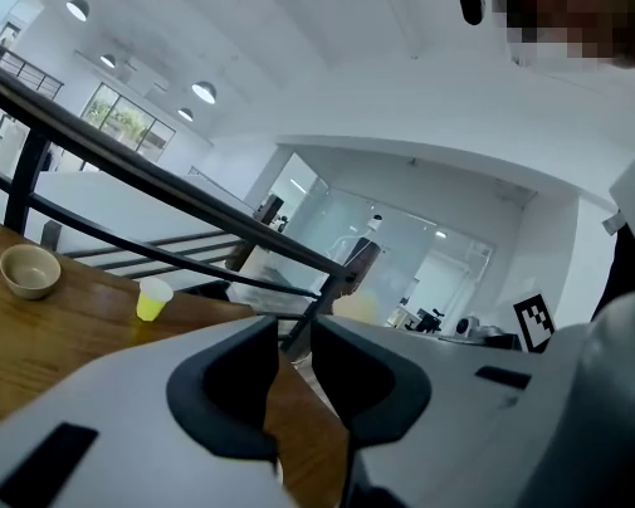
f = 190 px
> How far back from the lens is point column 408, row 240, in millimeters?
3406 mm
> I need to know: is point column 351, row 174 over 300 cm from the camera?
yes
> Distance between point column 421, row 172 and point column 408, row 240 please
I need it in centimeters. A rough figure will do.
125 cm
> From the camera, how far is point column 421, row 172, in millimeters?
3038 mm
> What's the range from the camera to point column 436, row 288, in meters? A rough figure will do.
4.61 m
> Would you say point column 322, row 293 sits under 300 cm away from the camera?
yes
